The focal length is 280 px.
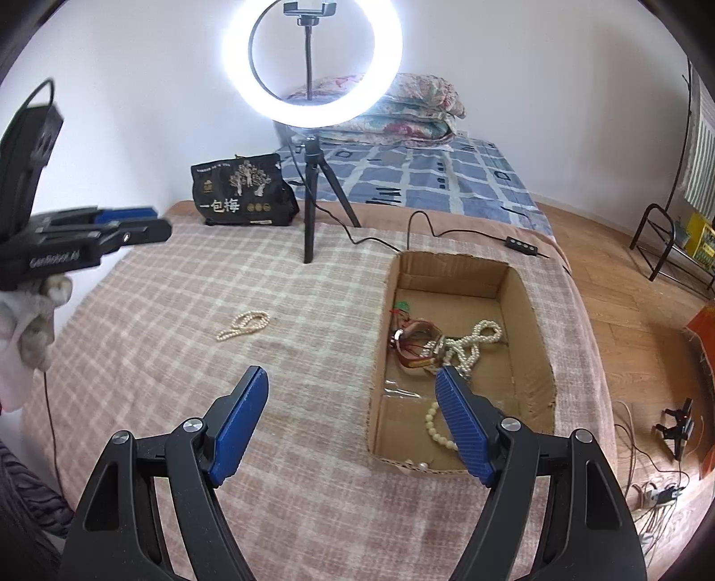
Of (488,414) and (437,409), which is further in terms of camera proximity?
(437,409)

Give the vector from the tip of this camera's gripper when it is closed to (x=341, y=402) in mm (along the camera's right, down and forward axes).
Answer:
(-12, 75, 145)

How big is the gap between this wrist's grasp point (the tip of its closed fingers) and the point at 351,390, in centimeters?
16.8

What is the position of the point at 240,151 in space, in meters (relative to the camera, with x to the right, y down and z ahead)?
(-0.418, -0.544, 0.868)

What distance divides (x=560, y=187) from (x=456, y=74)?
3.017 feet

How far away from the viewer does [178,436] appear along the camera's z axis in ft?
0.210

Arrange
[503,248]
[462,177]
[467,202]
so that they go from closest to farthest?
1. [503,248]
2. [467,202]
3. [462,177]

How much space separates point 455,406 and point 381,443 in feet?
0.580

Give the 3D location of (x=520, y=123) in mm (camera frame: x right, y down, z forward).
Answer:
(938, -959, 1083)

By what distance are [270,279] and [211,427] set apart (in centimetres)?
36.7

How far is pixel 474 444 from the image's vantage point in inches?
2.82

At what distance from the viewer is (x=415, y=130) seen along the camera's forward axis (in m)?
0.937

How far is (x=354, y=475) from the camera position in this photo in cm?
22.0

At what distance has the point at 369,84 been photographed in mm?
274

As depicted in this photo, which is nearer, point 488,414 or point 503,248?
point 488,414

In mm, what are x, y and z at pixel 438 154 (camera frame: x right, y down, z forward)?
(338, -552, 928)

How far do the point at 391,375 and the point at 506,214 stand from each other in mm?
532

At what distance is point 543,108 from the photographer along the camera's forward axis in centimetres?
95.8

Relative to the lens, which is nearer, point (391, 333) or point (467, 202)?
point (391, 333)

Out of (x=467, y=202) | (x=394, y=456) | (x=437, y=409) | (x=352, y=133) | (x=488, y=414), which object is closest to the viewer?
(x=488, y=414)

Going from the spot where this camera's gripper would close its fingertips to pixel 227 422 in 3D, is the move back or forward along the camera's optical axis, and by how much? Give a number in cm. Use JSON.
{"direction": "back", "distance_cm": 5.5}

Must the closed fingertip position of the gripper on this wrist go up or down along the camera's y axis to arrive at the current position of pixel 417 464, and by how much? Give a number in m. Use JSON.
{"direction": "down", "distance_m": 0.120}

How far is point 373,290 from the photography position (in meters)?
0.394

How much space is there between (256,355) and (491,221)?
52.1 cm

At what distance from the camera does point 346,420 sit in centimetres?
26.0

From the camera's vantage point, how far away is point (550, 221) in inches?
46.89

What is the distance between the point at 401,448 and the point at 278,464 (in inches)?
4.77
